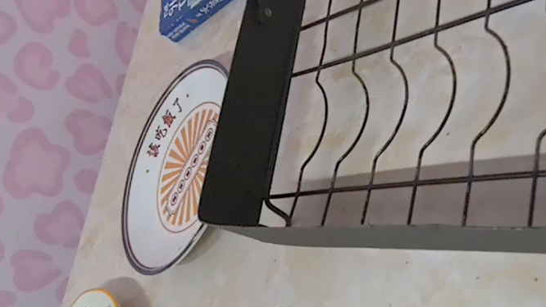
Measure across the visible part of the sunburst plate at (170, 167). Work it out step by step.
Real span ≈ 19.9 cm
Opposite edges: (154, 274), (185, 69)
Span in pixels = √((185 − 154)² + (274 − 69)²) = 207 px
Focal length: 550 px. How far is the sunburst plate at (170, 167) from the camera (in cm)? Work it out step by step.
Depth = focal length × real span / span in pixels = 550 × 19.9 / 207 = 52.9 cm
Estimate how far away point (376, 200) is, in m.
0.35
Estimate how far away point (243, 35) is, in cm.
41.2
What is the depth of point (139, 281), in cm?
55.6
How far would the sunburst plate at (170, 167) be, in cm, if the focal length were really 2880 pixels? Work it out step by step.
Depth = focal length × real span / span in pixels = 2880 × 19.9 / 207 = 276.9 cm
